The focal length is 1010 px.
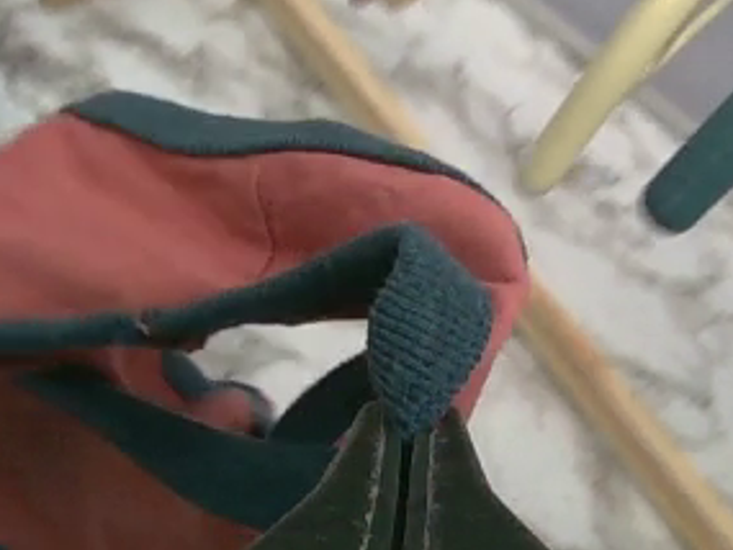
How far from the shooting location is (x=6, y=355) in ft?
0.61

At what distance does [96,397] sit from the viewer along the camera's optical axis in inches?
7.47

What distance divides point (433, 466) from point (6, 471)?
0.397 feet

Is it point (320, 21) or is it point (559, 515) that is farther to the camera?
point (320, 21)

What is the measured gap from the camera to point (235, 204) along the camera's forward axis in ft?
0.66

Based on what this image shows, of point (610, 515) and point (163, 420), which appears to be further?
point (610, 515)

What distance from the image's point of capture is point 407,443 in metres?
0.13

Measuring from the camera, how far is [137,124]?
0.700ft

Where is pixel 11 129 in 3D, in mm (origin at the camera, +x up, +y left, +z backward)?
(88, 215, -635)

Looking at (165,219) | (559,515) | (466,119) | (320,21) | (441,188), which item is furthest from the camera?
(466,119)

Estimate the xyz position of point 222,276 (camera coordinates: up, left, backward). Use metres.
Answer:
(0.000, 0.027, -0.197)

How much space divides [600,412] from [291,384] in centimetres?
19.5

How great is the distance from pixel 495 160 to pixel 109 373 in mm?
557

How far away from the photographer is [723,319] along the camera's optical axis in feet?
2.33

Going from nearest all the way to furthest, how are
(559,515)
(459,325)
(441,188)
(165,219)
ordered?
1. (459,325)
2. (441,188)
3. (165,219)
4. (559,515)

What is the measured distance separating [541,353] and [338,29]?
0.28 m

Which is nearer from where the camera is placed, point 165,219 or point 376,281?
point 376,281

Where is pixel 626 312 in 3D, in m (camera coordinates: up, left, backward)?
(-0.026, -0.181, -0.692)

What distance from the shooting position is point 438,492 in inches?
4.15

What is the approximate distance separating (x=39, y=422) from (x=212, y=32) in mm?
547

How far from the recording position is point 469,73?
756 mm

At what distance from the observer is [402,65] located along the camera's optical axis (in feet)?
2.43

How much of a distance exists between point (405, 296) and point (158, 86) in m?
0.57
